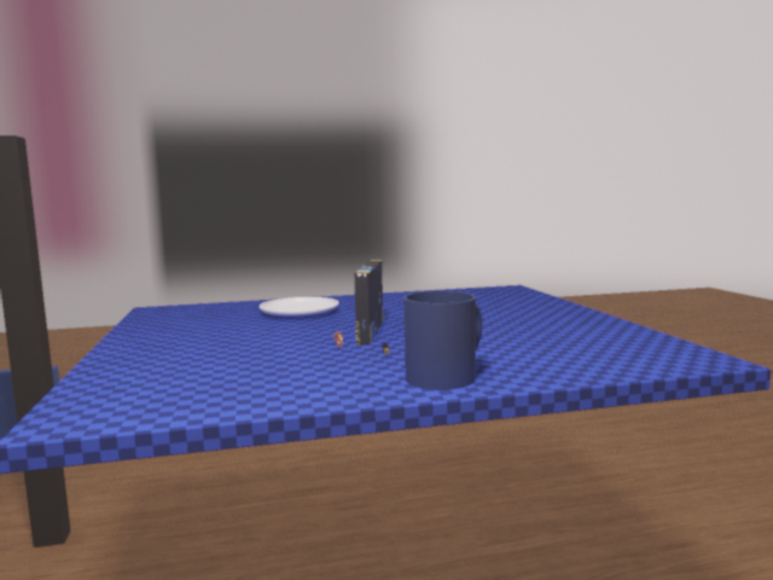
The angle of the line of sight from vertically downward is 81 deg.
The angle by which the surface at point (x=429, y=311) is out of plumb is 0 deg.
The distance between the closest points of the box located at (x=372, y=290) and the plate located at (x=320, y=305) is 10.0 centimetres.
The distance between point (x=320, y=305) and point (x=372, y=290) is 31.5 centimetres.
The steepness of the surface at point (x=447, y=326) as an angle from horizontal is 90 deg.
